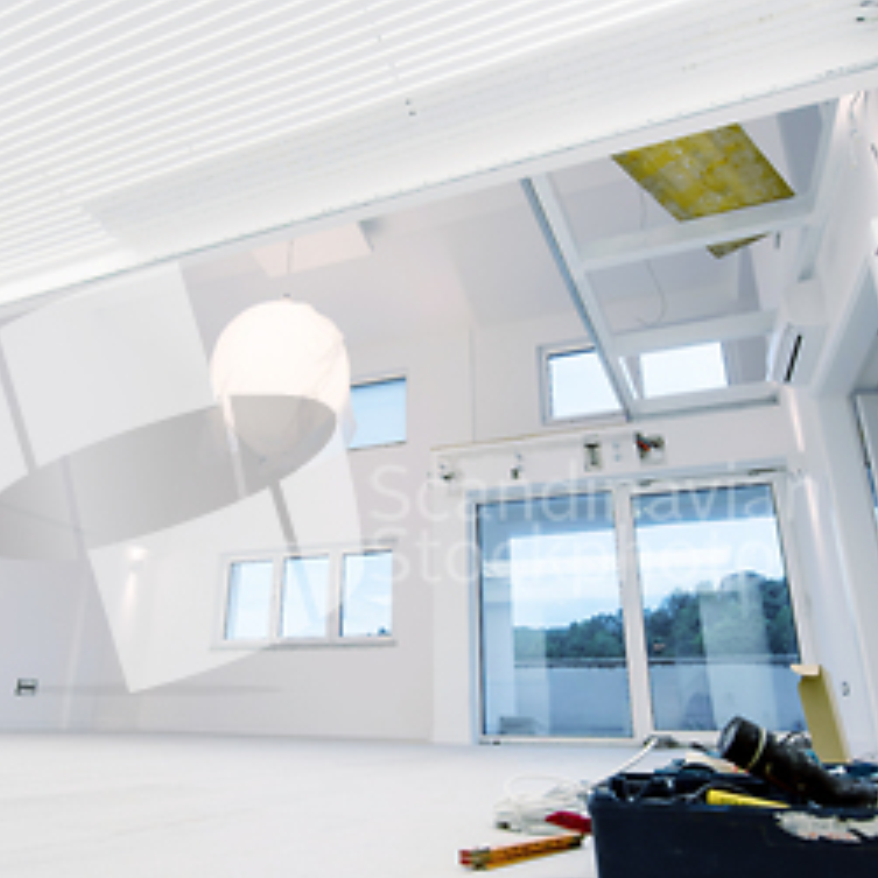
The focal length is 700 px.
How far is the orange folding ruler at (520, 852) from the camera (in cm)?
96.4
